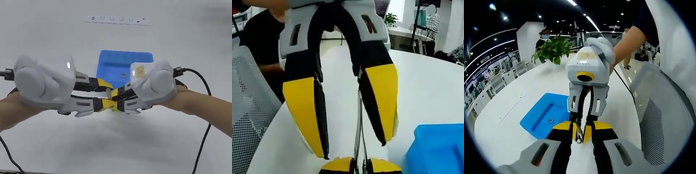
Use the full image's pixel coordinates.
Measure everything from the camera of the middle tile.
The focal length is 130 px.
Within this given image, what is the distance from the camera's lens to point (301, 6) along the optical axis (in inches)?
3.75

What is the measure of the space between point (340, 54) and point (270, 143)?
0.420 meters

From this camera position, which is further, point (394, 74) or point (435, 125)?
point (435, 125)

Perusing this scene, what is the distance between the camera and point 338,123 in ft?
0.653

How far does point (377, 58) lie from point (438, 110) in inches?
9.32

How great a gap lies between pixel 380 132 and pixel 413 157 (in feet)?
0.316

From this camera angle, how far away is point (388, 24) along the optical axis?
105.29 inches

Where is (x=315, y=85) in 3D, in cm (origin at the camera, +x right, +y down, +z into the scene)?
(-1.8, -0.1, 6.8)

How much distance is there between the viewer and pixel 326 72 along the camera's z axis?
0.365 meters

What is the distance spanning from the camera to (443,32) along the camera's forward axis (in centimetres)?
311.0

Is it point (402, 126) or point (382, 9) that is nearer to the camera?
point (402, 126)

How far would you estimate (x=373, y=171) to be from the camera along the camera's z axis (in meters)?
0.074

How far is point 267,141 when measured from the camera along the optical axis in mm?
161

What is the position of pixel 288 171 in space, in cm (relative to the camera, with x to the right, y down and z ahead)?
(-8.4, 10.7, 12.4)

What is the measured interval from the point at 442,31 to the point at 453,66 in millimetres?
4140

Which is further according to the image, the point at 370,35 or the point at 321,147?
the point at 370,35

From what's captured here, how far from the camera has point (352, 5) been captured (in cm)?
9.7
